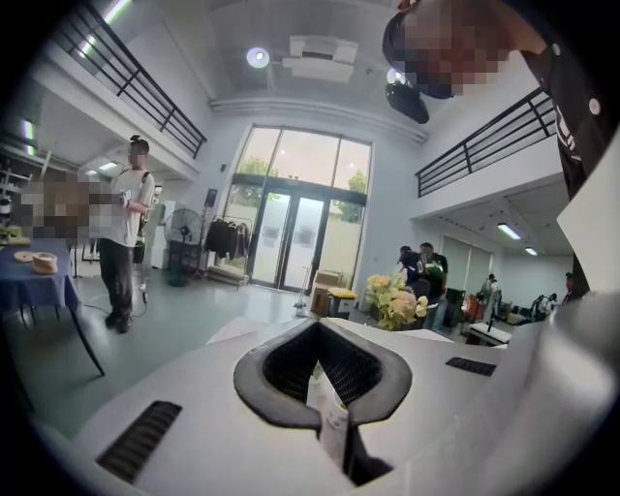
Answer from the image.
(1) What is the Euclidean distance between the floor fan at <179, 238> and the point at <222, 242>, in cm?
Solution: 92.6
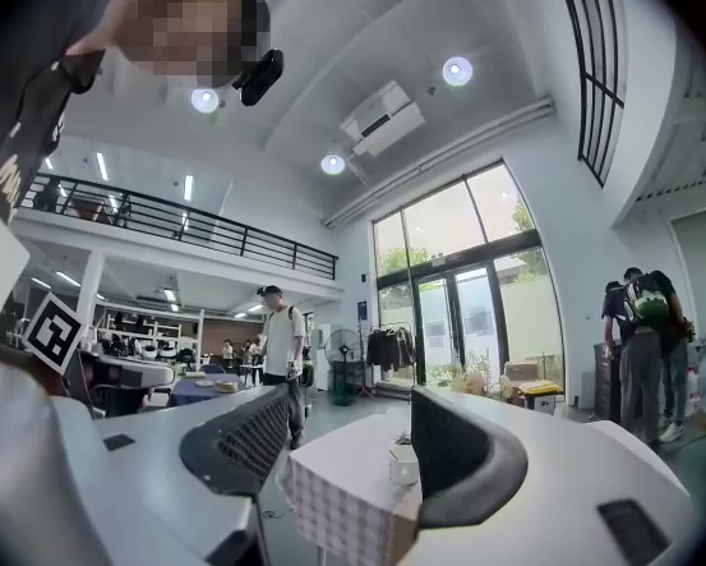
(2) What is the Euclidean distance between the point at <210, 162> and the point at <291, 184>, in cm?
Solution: 210.1
